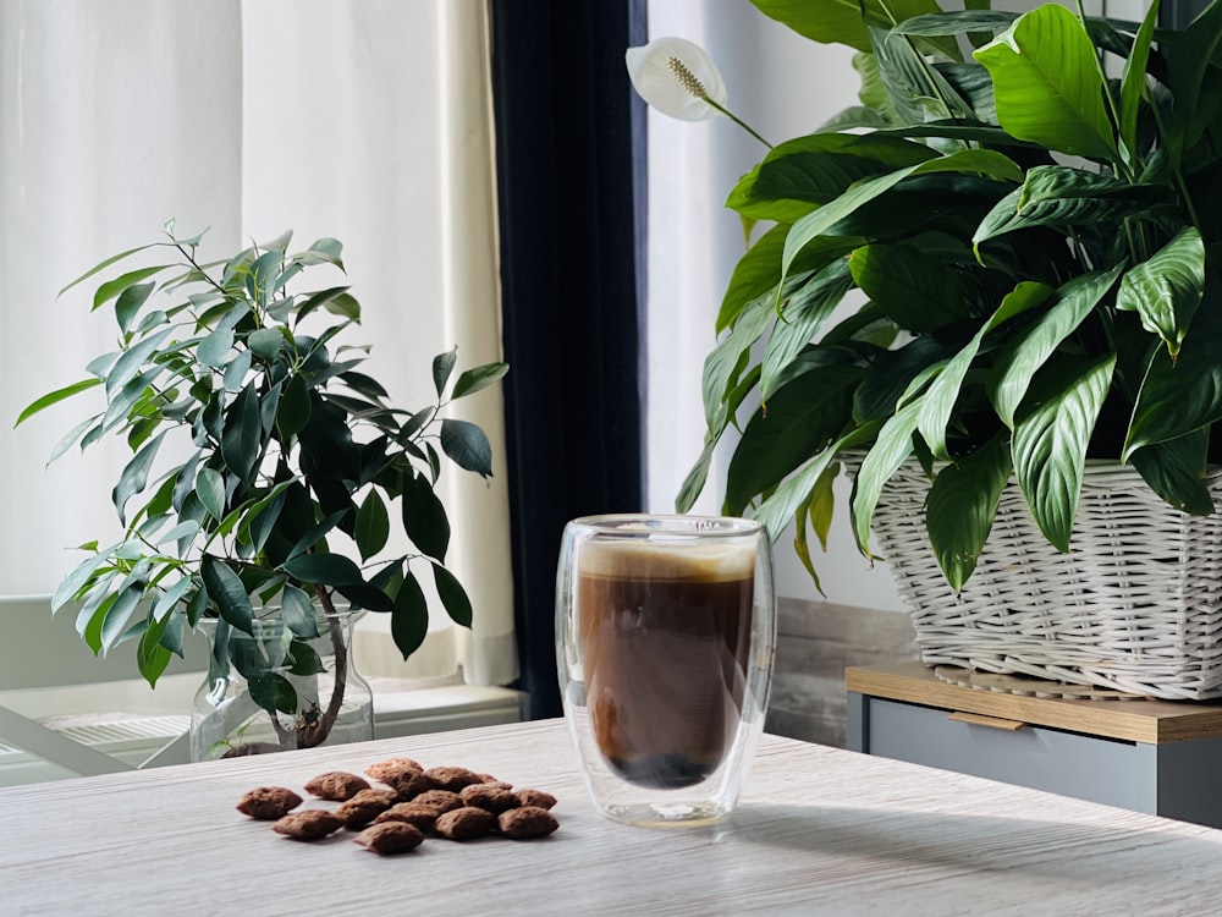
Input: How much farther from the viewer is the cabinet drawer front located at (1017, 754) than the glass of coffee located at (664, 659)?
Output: About 1.4 feet.
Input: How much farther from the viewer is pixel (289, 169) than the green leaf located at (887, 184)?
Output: About 1.8 feet.
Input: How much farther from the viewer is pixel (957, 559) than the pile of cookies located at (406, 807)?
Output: About 1.1 feet.
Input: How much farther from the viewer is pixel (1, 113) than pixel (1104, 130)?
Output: About 1.4 feet.
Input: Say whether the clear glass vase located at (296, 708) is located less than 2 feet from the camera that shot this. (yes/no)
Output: No.
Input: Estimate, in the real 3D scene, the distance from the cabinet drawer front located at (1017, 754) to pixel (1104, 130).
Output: About 1.3 feet.
